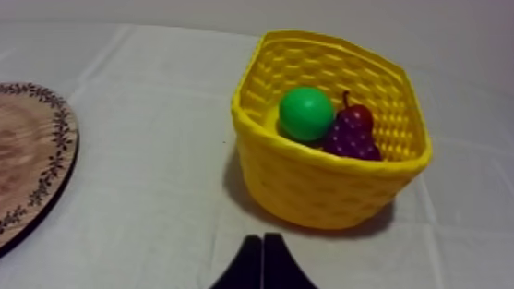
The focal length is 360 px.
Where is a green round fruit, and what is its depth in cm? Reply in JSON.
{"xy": [306, 108], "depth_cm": 39.6}
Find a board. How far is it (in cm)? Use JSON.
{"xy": [17, 135], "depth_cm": 35.1}
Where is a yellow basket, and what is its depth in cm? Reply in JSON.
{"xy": [323, 190], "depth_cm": 29.0}
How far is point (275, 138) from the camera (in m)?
0.27
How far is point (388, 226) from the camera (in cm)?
36.1
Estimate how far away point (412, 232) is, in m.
0.36
